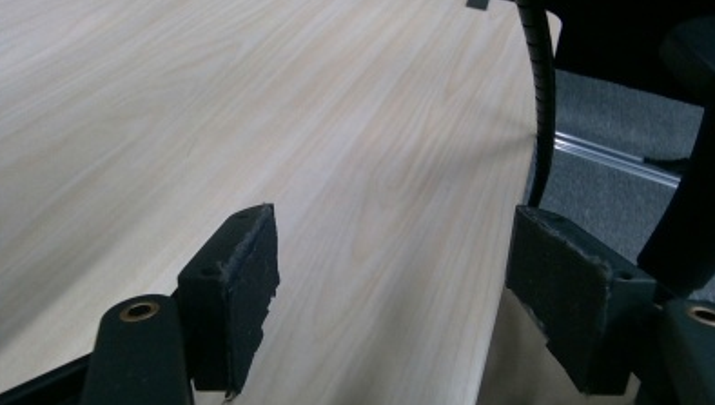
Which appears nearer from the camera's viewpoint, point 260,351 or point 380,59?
point 260,351

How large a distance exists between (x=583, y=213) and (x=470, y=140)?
0.98 metres

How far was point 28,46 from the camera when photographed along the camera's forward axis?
0.964 feet

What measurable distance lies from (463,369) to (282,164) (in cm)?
14.5

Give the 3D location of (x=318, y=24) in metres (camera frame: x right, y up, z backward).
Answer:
(-0.034, 0.154, -0.343)

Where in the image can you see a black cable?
(541, 89)

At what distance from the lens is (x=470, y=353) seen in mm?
166

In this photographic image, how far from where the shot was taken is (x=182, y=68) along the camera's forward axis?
0.946 feet

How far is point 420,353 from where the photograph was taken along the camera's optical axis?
0.541ft

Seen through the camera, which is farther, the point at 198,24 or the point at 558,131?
the point at 558,131

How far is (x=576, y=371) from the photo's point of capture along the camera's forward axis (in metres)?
0.08

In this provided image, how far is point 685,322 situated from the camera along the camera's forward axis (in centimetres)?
6.2

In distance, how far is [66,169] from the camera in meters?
0.22

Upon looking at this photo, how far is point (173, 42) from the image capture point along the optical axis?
0.31 meters

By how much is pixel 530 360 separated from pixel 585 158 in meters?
1.17

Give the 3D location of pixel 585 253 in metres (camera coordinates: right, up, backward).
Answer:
(0.044, -0.010, -0.076)

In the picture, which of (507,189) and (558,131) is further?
(558,131)

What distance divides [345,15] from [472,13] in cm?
12.5
